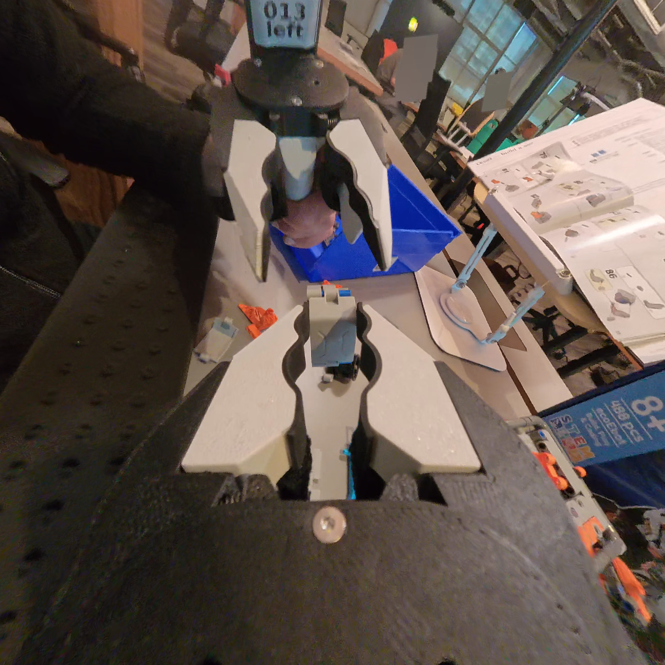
Q: Could you check if pixel 551,317 is closer to the camera than 200 inches? True or false?
A: True
Q: Compute the depth of pixel 271,73 in camera coordinates.
A: From the viewpoint of this photo, pixel 271,73 is 7.0 inches away.
Q: Depth reading at pixel 659,601?
A: The distance from the camera to pixel 659,601 comes out to 9.4 inches.
Q: Tell me the distance from the viewpoint to pixel 173,147.
A: The z-distance from the camera to pixel 173,147 is 11.2 inches.
Q: What's the depth to pixel 654,122?
A: The distance between the lens and pixel 654,122 is 17.0 inches.
